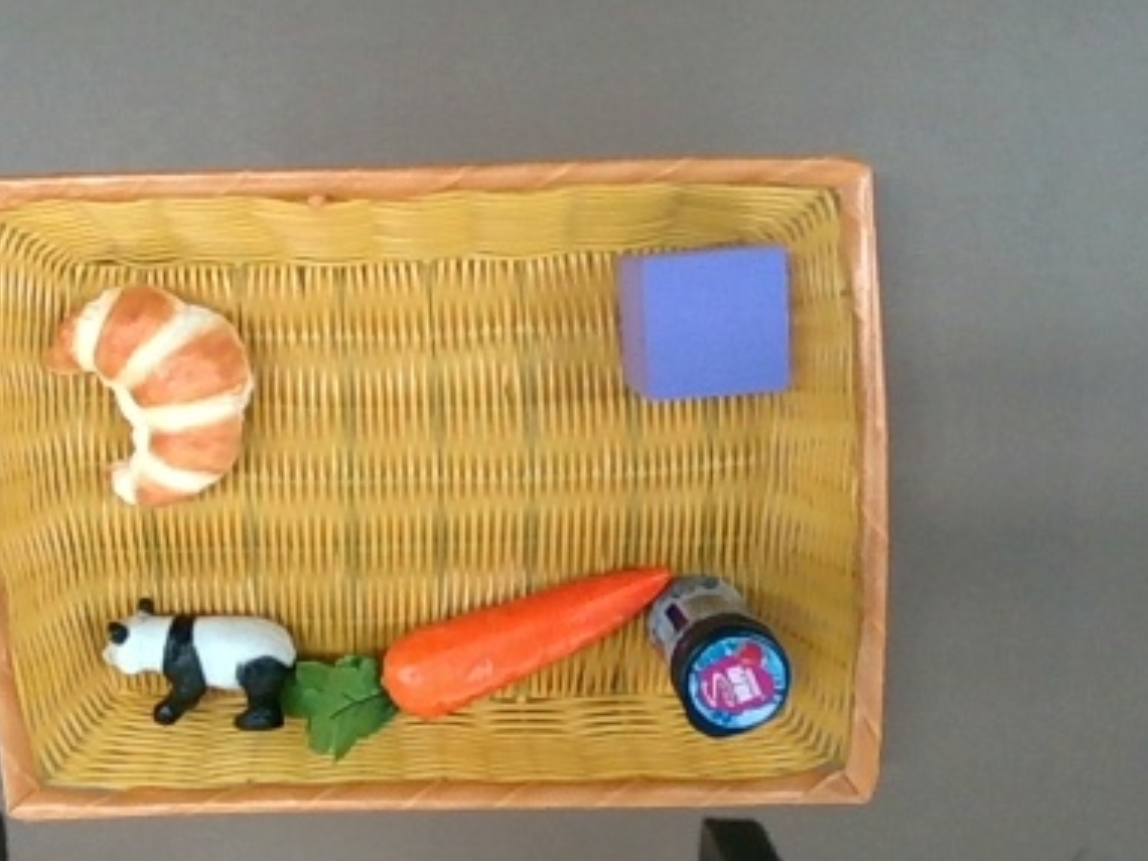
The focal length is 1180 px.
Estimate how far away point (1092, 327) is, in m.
0.559
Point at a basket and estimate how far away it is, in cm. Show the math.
Position in the image: (454, 454)
Edges: (406, 170), (420, 804)
Size in the image = √((420 - 406)² + (804 - 170)²) = 634 px
True size ≈ 27.8 cm
Depth = focal length · true size / size in the image = 1180 · 27.8 / 634 = 51.7 cm
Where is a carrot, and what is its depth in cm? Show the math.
Position in the image: (454, 660)
Edges: (386, 693), (648, 568)
Size in the image = √((648 - 386)² + (693 - 568)²) = 290 px
True size ≈ 13.6 cm
Depth = focal length · true size / size in the image = 1180 · 13.6 / 290 = 55.3 cm
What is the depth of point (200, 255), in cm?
54.0
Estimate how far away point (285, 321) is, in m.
0.554
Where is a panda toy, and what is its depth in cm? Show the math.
Position in the image: (212, 651)
Edges: (103, 652), (282, 684)
Size in the image = √((282 - 103)² + (684 - 652)²) = 182 px
True size ≈ 8.6 cm
Depth = focal length · true size / size in the image = 1180 · 8.6 / 182 = 55.8 cm
